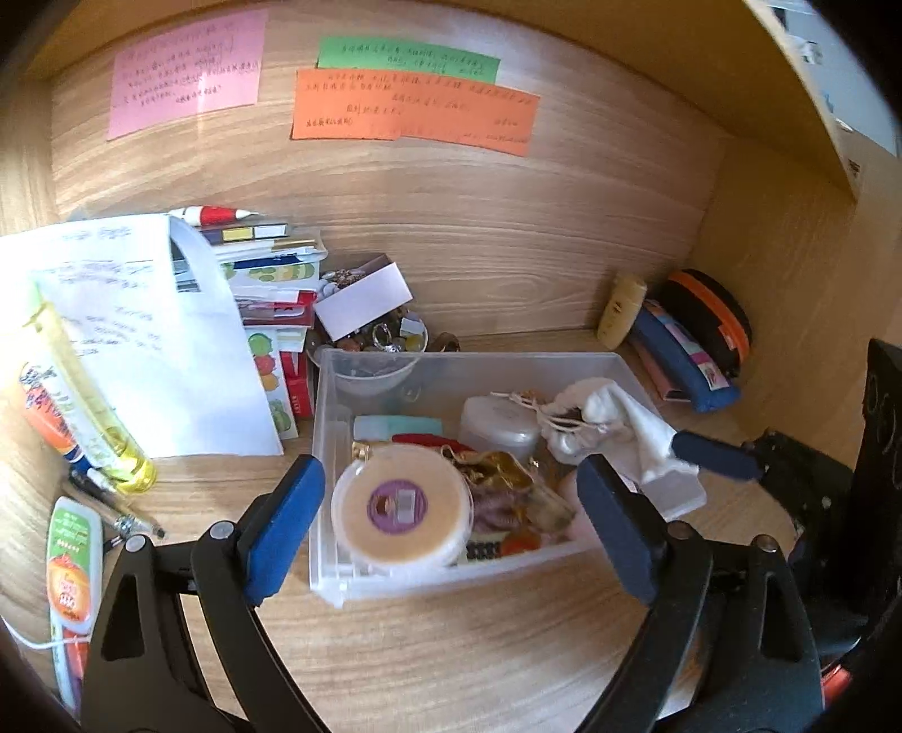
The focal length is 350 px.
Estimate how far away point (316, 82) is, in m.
0.182
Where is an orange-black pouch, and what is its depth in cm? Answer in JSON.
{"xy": [716, 322], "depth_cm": 33.3}
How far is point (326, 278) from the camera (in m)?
0.272
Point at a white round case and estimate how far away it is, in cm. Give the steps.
Pixel: (499, 423)
Opposite edges: (460, 415), (540, 436)
Span in the image = √((540 - 460)² + (436 - 415)²) = 83 px
Actual span ≈ 6.1 cm
Depth = focal length × actual span / span in the image = 350 × 6.1 / 83 = 25.7 cm
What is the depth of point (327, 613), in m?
0.169
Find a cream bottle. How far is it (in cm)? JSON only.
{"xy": [620, 310], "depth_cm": 39.5}
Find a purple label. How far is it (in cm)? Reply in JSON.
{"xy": [402, 505], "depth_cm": 15.0}
